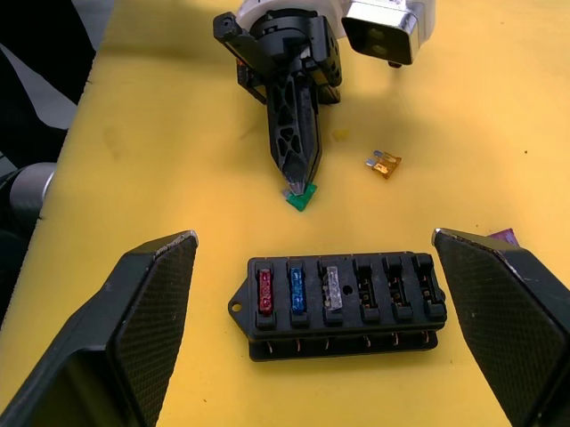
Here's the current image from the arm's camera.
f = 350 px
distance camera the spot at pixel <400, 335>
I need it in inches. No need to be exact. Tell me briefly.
Its depth is about 7 in.
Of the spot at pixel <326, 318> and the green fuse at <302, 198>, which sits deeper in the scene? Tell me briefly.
the green fuse at <302, 198>
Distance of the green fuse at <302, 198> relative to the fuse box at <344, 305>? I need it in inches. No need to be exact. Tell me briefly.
Roughly 3 in in a straight line.
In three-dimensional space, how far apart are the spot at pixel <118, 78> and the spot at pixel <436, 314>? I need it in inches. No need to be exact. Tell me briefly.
They're about 10 in apart.
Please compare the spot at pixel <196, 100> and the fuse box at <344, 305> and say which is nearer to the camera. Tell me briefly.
Pretty sure it's the fuse box at <344, 305>.
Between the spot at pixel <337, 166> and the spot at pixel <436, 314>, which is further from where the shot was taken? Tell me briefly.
The farther one is the spot at pixel <337, 166>.
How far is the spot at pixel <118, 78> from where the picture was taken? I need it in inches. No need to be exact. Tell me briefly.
Estimated at 10 in.
